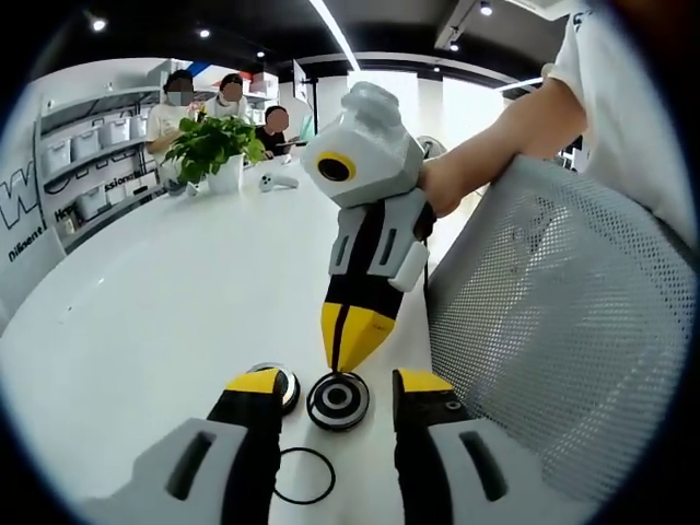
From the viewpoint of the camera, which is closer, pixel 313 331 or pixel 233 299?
pixel 313 331

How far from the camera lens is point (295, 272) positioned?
0.965 ft

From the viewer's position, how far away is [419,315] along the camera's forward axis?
0.227 m

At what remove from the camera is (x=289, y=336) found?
20.5 centimetres

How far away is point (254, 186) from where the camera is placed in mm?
753

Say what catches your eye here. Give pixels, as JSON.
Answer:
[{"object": "loose black rubber ring", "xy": [307, 450]}]

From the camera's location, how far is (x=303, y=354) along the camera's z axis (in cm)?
18.7

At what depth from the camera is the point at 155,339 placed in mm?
182

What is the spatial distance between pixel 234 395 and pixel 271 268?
23.9 cm

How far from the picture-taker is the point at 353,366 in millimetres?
153

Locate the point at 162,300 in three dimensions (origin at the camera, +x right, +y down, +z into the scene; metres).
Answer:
(-0.247, 0.045, 0.237)

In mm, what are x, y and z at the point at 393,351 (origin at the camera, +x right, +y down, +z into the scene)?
(42, 74, 190)

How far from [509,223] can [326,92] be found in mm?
5839

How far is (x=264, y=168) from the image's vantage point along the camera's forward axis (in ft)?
3.722

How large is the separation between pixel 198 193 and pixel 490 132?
988mm

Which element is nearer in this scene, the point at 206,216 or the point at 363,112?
the point at 363,112

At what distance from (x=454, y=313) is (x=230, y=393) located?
0.208 meters

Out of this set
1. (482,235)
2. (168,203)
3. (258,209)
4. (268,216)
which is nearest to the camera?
(482,235)
